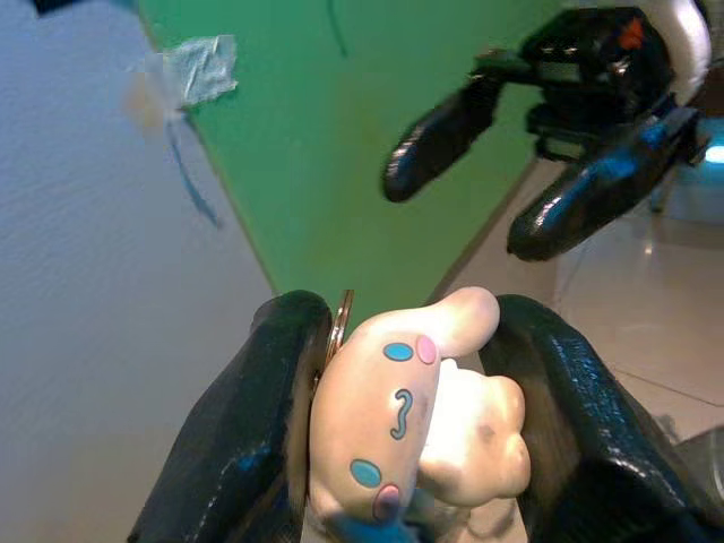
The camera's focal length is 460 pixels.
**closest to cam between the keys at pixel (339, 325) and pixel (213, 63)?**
keys at pixel (339, 325)

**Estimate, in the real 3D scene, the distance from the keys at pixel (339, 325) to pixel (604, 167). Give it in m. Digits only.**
0.103

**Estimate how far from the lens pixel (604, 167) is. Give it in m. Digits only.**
0.145

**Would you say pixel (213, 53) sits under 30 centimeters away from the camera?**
yes

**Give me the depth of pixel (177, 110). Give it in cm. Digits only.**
21.6

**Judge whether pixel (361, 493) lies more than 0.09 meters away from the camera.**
no

